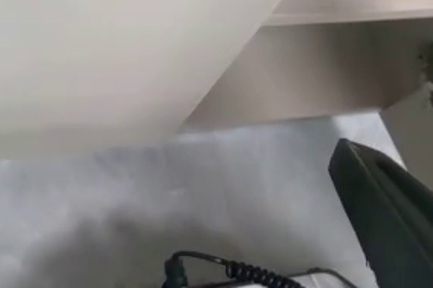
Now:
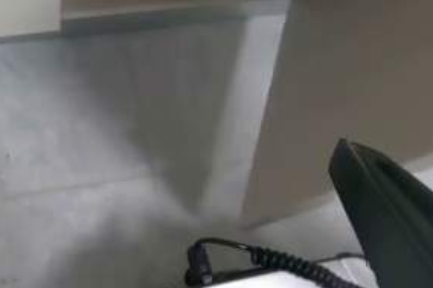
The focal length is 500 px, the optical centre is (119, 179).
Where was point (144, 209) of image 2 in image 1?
out of view
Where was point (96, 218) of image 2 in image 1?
out of view
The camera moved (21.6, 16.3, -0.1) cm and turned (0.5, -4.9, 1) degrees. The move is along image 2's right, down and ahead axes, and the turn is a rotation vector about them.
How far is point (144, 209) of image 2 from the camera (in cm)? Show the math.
Same point in image 1: out of view, so can't triangulate
Estimated depth ≈ 83.3 cm
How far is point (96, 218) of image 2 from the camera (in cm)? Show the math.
Same point in image 1: out of view, so can't triangulate
Estimated depth ≈ 82.1 cm
